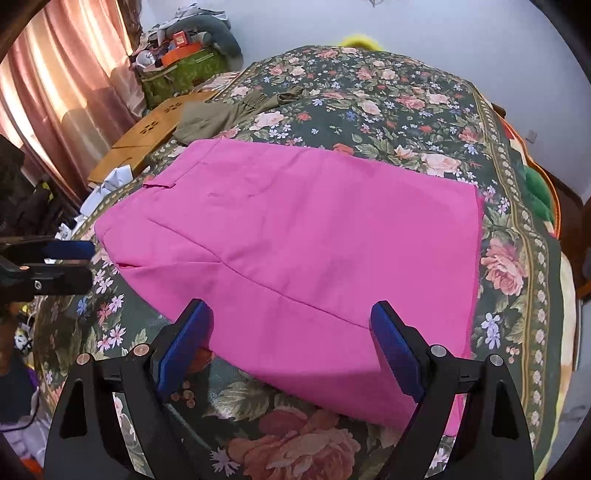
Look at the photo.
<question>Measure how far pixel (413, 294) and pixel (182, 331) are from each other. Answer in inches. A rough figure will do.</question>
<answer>5 inches</answer>
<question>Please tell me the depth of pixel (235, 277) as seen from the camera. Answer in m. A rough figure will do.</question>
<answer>0.12 meters</answer>
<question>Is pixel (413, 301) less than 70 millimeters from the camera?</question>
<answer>no</answer>
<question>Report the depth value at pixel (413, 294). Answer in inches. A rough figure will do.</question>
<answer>5 inches</answer>
